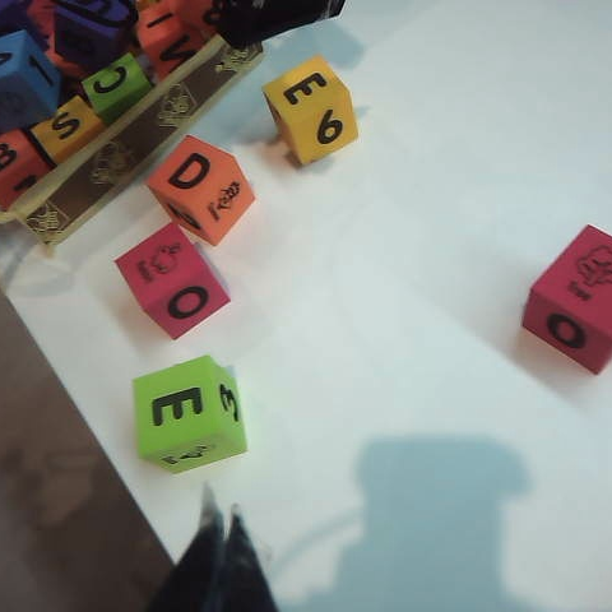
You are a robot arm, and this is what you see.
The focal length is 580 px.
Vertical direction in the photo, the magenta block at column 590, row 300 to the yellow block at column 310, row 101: up.
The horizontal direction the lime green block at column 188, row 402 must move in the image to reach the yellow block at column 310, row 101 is right.
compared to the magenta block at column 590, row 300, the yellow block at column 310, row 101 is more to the left in this shot.
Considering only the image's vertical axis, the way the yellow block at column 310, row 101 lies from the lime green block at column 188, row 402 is up.
